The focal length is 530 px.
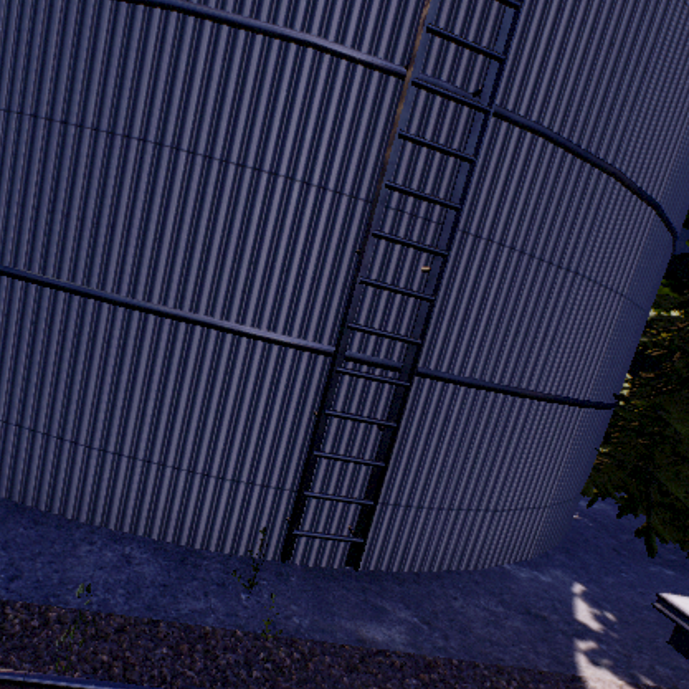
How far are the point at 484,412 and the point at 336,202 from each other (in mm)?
3448

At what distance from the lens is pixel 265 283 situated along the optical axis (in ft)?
20.0

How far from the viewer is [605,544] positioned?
11075 millimetres

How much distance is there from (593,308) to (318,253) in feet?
14.8

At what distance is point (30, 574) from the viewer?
482 cm

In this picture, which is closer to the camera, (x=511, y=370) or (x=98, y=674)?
(x=98, y=674)

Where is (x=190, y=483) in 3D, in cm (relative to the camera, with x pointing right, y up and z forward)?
(-189, -171, 617)

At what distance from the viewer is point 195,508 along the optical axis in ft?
20.3

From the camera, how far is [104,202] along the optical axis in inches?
232

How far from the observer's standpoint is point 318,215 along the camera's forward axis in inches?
242

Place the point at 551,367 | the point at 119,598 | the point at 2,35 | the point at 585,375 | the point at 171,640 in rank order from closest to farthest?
the point at 171,640, the point at 119,598, the point at 2,35, the point at 551,367, the point at 585,375

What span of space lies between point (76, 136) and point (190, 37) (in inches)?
63.8

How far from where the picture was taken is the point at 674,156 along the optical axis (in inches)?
342

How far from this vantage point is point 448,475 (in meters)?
7.28

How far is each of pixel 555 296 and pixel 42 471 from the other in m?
7.11

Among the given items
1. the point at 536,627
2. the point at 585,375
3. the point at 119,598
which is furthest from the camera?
the point at 585,375

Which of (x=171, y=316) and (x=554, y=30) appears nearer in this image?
(x=171, y=316)

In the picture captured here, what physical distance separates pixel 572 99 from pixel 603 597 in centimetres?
711

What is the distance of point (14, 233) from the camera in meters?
5.98

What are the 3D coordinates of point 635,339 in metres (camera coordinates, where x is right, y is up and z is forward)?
(5.21, 0.01, 10.23)

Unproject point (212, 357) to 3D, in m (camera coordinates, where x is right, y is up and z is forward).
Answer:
(-1.56, -0.17, 6.08)

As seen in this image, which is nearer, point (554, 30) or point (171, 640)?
point (171, 640)

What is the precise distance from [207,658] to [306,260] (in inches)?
166
